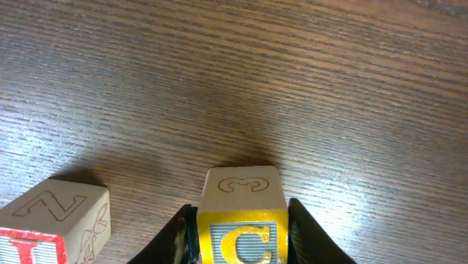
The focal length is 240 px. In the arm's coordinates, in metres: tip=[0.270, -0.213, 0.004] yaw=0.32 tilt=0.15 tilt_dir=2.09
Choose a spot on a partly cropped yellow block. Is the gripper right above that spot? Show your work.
Partly cropped yellow block: pixel (243, 208)
Going straight down, the gripper lands at: (232, 216)
Gap right in the image ≈ 0.004 m
Gap up in the image ≈ 0.013 m
Image right, in the arm's axes = (cos(yaw), sin(yaw)) = (cos(0.32), sin(0.32)) = (0.949, 0.315)
Image up, in the arm's axes = (-sin(yaw), cos(yaw)) = (-0.315, 0.949)
Move = gap right × image right + gap up × image up = 0.004 × (0.949, 0.315) + 0.013 × (-0.315, 0.949) = (0.000, 0.014) m
Target = tip + move = (0.270, -0.213) + (0.000, 0.014) = (0.270, -0.199) m
Length of the move = √(0.000² + 0.014²) = 0.014 m
Lined up (within 0.02 m)? 0.014 < 0.02, so yes
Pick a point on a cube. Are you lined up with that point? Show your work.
Cube: pixel (55, 220)
Going straight down, the gripper lands at: (232, 216)
Gap right in the image ≈ -0.066 m
Gap up in the image ≈ 0.002 m
Image right, in the arm's axes = (cos(yaw), sin(yaw)) = (cos(0.32), sin(0.32)) = (0.949, 0.315)
Image up, in the arm's axes = (-sin(yaw), cos(yaw)) = (-0.315, 0.949)
Move = gap right × image right + gap up × image up = -0.066 × (0.949, 0.315) + 0.002 × (-0.315, 0.949) = (-0.063, -0.019) m
Target = tip + move = (0.270, -0.213) + (-0.063, -0.019) = (0.207, -0.232) m
Length of the move = √((-0.063)² + (-0.019)²) = 0.066 m
Lined up (within 0.02 m)? 0.066 ≥ 0.02, so no
